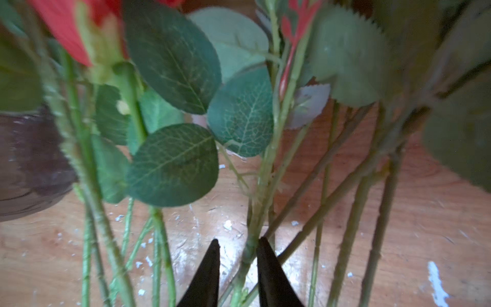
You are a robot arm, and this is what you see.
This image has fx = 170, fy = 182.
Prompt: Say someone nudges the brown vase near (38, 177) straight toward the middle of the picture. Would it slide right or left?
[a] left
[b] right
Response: [b]

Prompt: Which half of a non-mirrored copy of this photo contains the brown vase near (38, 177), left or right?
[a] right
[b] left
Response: [b]

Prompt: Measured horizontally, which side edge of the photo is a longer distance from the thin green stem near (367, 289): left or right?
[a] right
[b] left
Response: [b]

